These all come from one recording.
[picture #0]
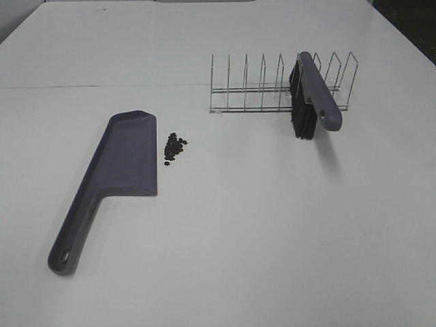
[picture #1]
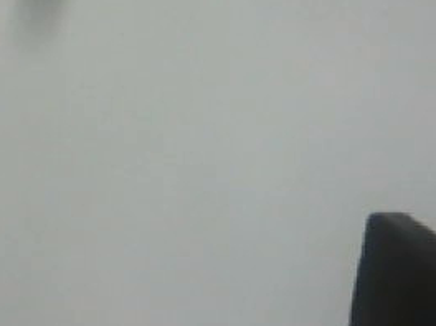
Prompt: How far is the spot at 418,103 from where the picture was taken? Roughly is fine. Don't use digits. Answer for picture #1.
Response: Nineteen inches

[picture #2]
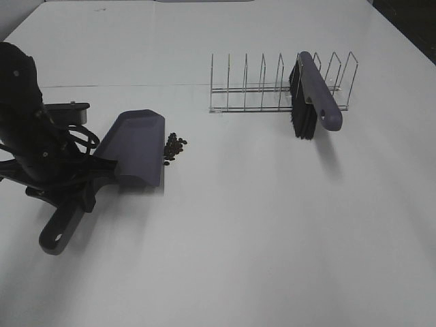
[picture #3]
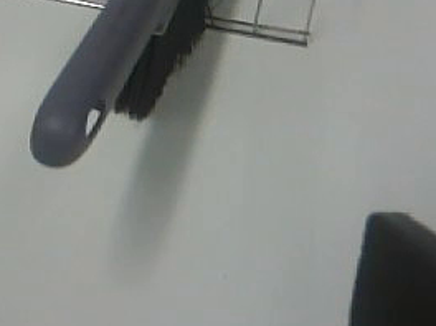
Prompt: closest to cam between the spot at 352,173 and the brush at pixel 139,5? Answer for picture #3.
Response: The brush at pixel 139,5

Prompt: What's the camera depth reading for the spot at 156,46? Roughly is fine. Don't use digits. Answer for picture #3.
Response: Twenty-one inches

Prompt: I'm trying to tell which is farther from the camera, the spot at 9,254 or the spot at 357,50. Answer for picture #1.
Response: The spot at 357,50

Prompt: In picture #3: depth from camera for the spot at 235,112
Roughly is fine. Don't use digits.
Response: Twenty-two inches

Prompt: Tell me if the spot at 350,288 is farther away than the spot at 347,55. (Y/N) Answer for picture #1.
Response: N

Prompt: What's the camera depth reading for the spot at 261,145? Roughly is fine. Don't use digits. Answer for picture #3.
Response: Twenty-two inches

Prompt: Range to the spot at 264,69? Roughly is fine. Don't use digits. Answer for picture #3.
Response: Twenty-three inches

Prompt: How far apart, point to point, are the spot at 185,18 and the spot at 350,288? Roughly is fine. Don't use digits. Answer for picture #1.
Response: Eight inches

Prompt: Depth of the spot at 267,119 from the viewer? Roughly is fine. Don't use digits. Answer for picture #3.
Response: Twenty-two inches

